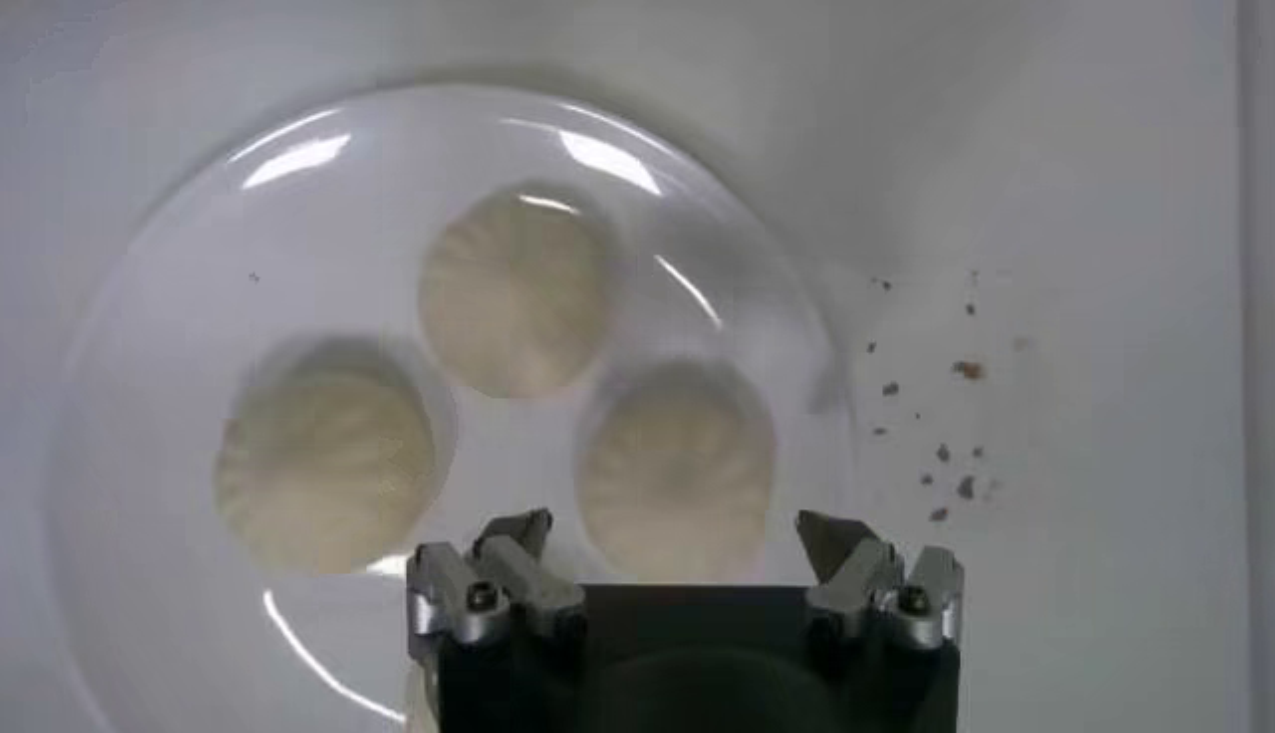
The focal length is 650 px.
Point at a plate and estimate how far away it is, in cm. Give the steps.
Location: (267, 271)
Edges: (49, 527), (787, 265)
Apparent size = √((787 − 49)² + (527 − 265)²) = 783 px
Physical size ≈ 31.4 cm
Distance = focal length × physical size ÷ apparent size = 650 × 31.4 ÷ 783 = 26.1 cm
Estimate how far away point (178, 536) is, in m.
0.257
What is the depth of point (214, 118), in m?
0.272
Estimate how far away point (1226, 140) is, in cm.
32.3
